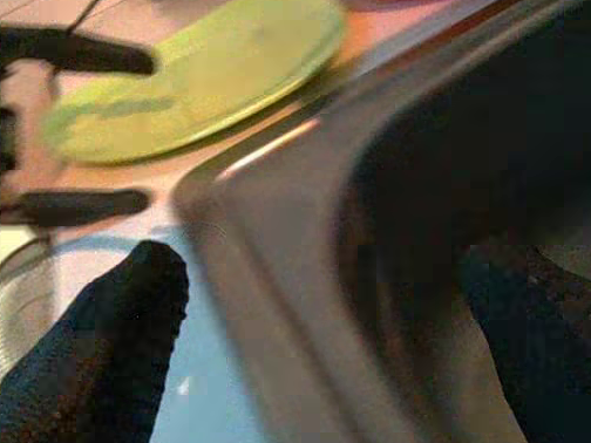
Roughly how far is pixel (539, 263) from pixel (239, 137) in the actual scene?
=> 195 mm.
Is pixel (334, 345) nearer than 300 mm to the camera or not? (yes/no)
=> Yes.
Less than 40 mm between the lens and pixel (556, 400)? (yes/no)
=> No.
